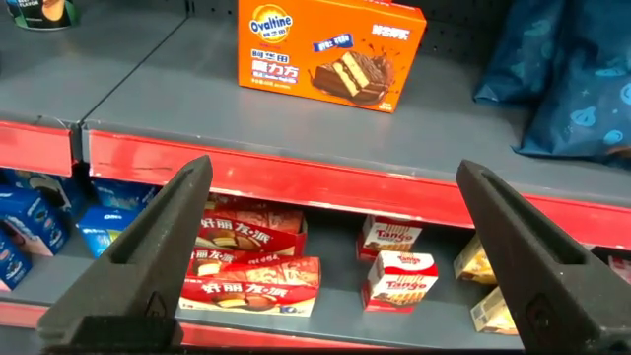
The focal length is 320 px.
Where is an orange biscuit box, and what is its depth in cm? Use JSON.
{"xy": [327, 49], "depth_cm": 32.6}
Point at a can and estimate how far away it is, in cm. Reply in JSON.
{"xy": [35, 19], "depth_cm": 37.6}
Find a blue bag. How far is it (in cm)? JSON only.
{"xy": [516, 79], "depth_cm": 40.4}
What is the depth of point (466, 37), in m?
0.526
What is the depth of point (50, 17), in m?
0.383
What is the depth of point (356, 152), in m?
0.297
